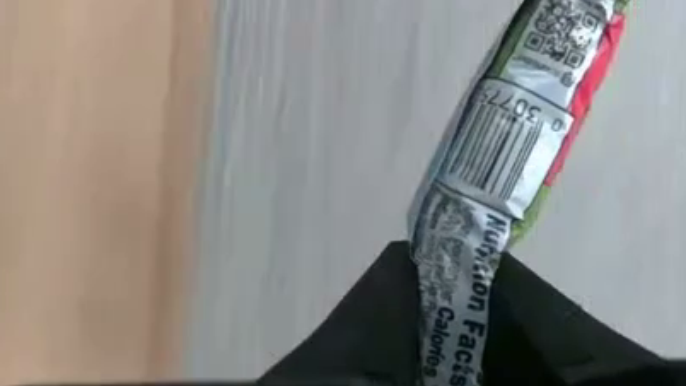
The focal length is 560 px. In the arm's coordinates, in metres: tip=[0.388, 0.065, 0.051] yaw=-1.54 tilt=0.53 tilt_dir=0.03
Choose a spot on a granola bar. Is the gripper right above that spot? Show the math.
Granola bar: pixel (511, 149)
Where the gripper would land: (414, 262)
Offset right in the picture ≈ 0.010 m
Offset up in the picture ≈ 0.017 m
Picture right, in the arm's axes = (cos(yaw), sin(yaw)) = (cos(-1.54), sin(-1.54)) = (0.031, -1.000)
Picture up, in the arm's axes = (-sin(yaw), cos(yaw)) = (1.000, 0.031)
Move = offset right × picture right + offset up × picture up = 0.010 × (0.031, -1.000) + 0.017 × (1.000, 0.031) = (0.017, -0.009) m
Goal = tip + move = (0.388, 0.065) + (0.017, -0.009) = (0.405, 0.056) m
Distance to move = √(0.017² + (-0.009)²) = 0.019 m
Lined up (within 0.02 m)? 0.019 < 0.02, so yes
